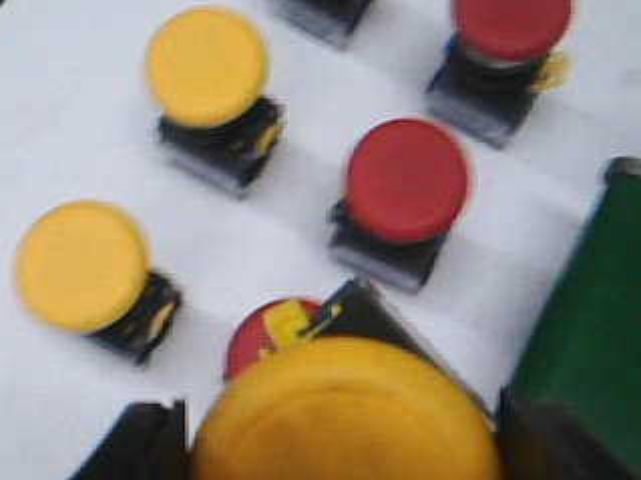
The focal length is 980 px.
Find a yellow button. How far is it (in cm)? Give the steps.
Pixel: (205, 57)
Edge pixels: (154, 95), (257, 36)
Span in the image = √((257 - 154)² + (95 - 36)²) = 119 px
True span ≈ 3.6 cm
Distance from the camera = focal length · true span / span in the image = 980 · 3.6 / 119 = 29.6 cm
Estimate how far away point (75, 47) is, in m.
0.38
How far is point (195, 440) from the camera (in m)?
0.12
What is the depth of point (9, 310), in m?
0.35
